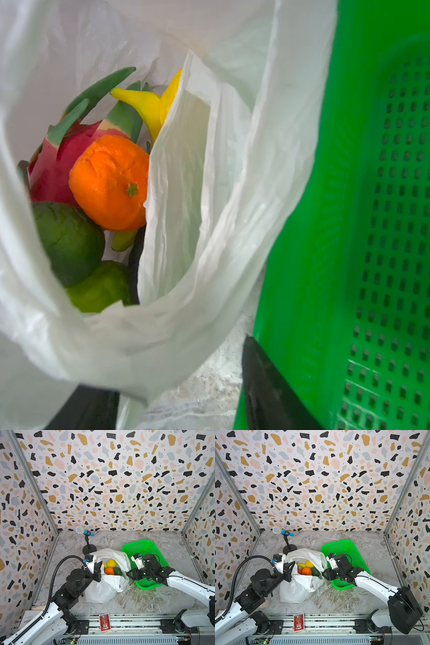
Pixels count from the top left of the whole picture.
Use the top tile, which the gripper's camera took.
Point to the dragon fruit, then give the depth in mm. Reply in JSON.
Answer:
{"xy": [56, 167], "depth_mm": 191}

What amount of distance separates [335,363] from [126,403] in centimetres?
14.9

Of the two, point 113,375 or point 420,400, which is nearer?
point 113,375

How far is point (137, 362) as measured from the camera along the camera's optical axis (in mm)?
78

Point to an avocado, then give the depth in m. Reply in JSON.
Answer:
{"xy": [69, 242], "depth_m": 0.157}

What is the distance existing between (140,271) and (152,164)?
0.055 meters

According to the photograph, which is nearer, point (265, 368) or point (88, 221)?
point (265, 368)

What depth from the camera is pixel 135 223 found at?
187mm

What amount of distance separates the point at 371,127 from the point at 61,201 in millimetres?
253

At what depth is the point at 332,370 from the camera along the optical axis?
0.577ft

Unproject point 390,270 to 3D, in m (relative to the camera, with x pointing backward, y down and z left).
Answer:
(-0.178, 0.035, -0.115)

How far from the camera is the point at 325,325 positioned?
0.172 m

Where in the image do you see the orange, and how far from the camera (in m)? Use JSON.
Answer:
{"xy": [109, 185], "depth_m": 0.168}

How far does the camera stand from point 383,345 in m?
0.172

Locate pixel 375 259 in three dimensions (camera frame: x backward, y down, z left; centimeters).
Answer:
(-18.2, 2.8, -10.8)

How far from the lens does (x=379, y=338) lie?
0.568ft

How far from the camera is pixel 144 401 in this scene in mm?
77

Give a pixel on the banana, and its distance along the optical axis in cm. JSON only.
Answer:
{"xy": [145, 104], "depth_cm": 22.4}

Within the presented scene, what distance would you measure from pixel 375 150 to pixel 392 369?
5.40 inches

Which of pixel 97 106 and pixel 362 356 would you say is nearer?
pixel 362 356

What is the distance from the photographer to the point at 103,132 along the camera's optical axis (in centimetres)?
20.9
